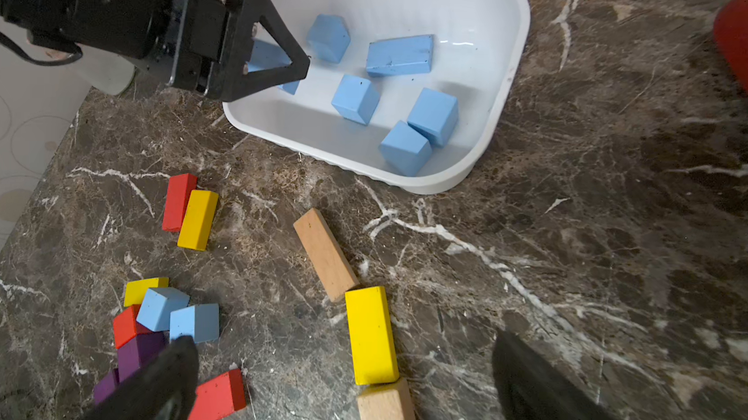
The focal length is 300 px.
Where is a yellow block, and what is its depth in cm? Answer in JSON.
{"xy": [374, 354], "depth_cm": 22.0}
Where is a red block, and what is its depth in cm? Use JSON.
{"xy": [221, 401], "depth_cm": 25.3}
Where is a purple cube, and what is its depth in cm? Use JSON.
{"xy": [144, 347], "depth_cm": 29.1}
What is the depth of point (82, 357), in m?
0.35
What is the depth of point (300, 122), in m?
0.32
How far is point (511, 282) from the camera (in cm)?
21.3
